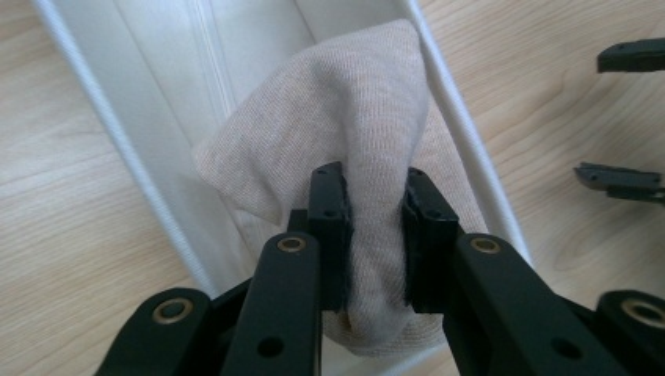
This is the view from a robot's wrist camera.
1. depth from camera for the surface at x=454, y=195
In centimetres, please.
11.3
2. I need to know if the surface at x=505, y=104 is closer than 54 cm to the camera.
yep
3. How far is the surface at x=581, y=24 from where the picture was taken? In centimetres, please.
26.4
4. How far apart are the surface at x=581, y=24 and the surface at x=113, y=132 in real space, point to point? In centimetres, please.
32.9
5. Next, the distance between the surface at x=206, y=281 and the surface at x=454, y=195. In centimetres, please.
8.2
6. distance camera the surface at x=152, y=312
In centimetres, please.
5.7
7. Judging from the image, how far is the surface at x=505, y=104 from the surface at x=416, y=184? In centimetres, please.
19.2
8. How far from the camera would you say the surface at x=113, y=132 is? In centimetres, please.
9.4
